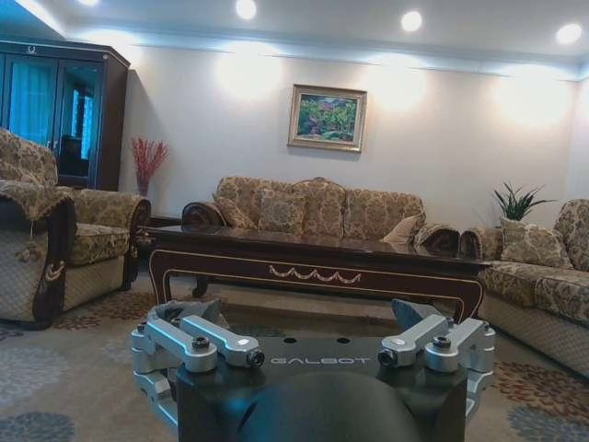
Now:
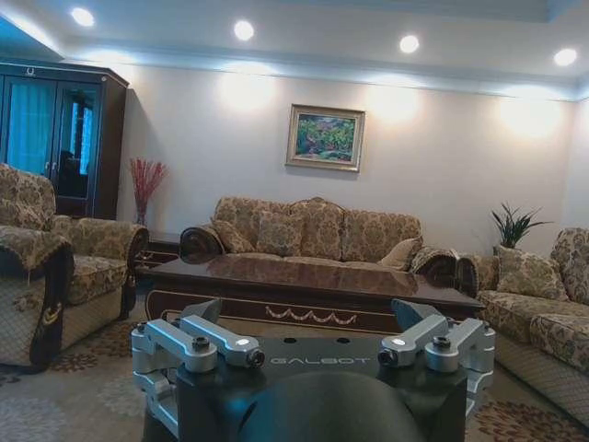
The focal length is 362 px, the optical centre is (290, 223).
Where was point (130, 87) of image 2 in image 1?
[131, 67]
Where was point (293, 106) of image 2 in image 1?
[295, 86]
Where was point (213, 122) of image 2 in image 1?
[215, 102]
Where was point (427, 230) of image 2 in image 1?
[429, 210]
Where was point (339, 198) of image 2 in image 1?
[341, 178]
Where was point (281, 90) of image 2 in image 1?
[283, 70]
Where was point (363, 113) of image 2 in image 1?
[365, 93]
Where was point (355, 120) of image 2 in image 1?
[357, 100]
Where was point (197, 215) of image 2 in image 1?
[199, 195]
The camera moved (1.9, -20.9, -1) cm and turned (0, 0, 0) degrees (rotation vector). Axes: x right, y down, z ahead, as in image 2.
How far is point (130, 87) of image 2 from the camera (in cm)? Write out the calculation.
In image 1: (131, 67)
Lens distortion: small
With the camera's turn undone = (131, 67) rotated by (0, 0, 0) degrees = (131, 67)
Disparity in y = 67 - 87 = -20 px
Pixels from centre = 67 - 223 = -156 px
Depth = (focal length · move down - pixels from centre · move ahead) / disparity = (362 · (-20.9) - (-156) · (-1)) / (-20) = (-7565.8 - 156) / (-20) = -7721.8 / (-20) = 386.1 cm
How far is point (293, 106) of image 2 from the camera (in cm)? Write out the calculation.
In image 1: (295, 86)
Lens distortion: small
With the camera's turn undone = (295, 86) rotated by (0, 0, 0) degrees = (295, 86)
Disparity in y = 86 - 106 = -20 px
Pixels from centre = 86 - 223 = -137 px
Depth = (focal length · move down - pixels from centre · move ahead) / disparity = (362 · (-20.9) - (-137) · (-1)) / (-20) = (-7565.8 - 137) / (-20) = -7702.8 / (-20) = 385.1 cm
